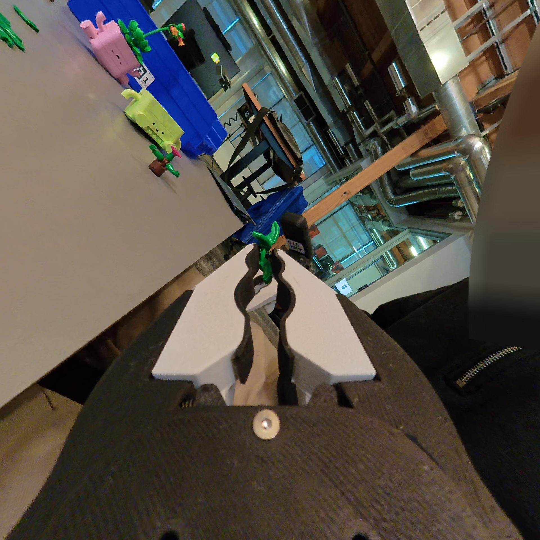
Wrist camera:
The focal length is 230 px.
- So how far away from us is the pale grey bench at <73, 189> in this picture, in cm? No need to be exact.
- approx. 14 centimeters
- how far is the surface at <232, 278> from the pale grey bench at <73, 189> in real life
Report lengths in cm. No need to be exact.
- approx. 12 centimeters
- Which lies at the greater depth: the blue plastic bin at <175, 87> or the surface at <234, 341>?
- the blue plastic bin at <175, 87>
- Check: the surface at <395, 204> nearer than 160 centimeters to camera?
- no
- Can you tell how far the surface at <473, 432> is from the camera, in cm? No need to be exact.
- approx. 19 centimeters
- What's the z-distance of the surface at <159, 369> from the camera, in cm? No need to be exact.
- approx. 7 centimeters
